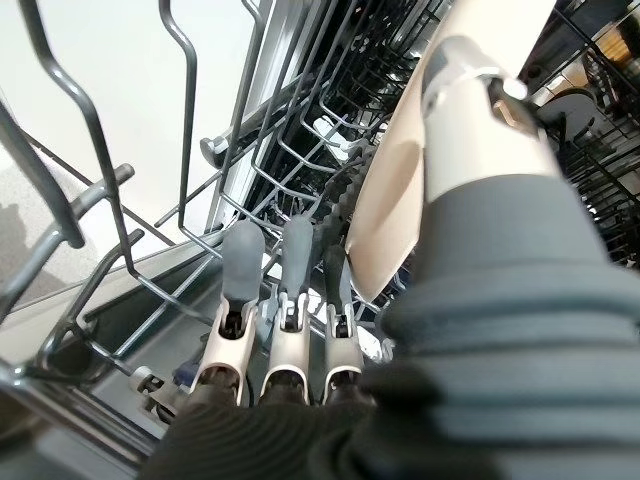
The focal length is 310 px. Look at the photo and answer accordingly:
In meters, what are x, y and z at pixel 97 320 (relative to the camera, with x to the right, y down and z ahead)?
(-0.140, 0.048, 0.197)

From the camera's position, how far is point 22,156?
69 millimetres

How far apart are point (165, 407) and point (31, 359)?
0.235 feet

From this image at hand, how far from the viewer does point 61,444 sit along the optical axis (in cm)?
16.4

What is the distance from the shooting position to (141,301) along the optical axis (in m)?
0.244

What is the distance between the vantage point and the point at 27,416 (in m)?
0.153

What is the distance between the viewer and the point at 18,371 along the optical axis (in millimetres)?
82

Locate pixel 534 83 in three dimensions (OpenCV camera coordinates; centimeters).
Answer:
(43.7, -32.6, 61.9)

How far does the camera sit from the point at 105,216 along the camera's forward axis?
582 mm

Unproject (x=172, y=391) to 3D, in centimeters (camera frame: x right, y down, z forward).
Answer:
(-6.6, 6.6, 14.0)

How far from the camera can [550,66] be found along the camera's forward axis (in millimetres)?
590

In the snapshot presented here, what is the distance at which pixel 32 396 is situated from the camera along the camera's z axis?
0.082 metres

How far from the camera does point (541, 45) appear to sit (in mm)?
573
